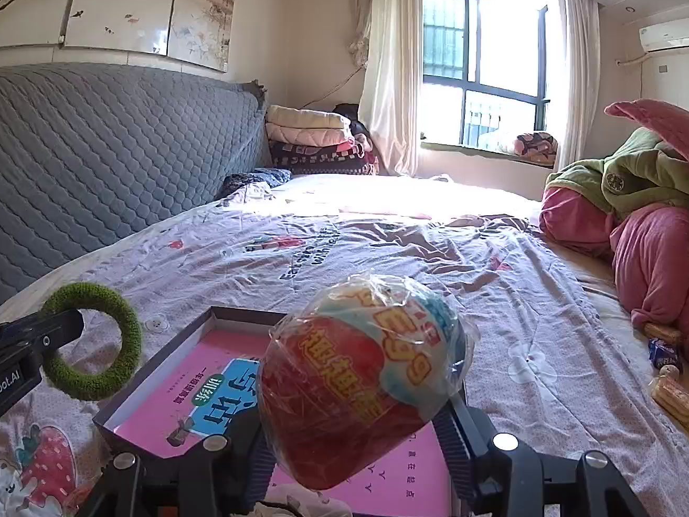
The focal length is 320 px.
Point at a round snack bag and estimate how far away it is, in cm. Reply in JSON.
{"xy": [357, 371], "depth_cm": 7.7}
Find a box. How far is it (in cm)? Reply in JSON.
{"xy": [200, 380], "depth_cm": 30.0}
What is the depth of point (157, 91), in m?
0.800
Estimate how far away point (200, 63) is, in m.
1.199
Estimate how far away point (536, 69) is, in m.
2.517
